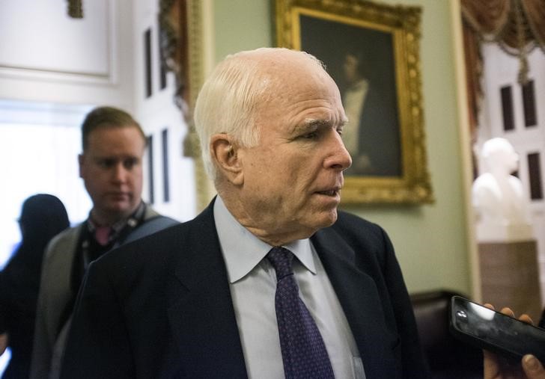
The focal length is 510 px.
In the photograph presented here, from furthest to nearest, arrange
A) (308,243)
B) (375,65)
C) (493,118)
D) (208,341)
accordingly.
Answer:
(493,118)
(375,65)
(308,243)
(208,341)

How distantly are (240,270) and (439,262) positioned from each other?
1.93m

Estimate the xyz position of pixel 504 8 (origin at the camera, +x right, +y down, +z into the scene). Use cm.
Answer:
(143, -112, 316)

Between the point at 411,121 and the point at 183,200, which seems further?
the point at 411,121

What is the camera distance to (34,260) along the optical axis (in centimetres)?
137

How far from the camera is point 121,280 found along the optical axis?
3.57 feet

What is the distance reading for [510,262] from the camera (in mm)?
3359

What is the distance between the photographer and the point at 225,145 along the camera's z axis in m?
1.13

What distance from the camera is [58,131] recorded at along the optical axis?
1421 mm

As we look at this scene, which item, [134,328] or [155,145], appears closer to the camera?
[134,328]

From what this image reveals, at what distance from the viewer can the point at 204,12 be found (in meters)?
2.01

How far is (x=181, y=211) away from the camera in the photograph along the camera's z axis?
1.80 m

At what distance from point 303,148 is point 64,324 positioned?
2.65 feet

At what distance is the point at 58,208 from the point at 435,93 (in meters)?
2.16

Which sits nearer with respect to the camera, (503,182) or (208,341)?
(208,341)

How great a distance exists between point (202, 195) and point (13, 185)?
2.20 ft

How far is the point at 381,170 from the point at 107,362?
6.03ft

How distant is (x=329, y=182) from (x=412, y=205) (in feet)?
5.75

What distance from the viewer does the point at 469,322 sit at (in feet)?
3.27

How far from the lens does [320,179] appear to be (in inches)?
42.3

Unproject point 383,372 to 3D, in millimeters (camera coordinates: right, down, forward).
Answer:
(245, 404, 1124)

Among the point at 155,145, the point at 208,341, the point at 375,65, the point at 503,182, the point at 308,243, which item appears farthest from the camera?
the point at 503,182

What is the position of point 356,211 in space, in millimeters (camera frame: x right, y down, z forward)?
(409, 106, 2480)
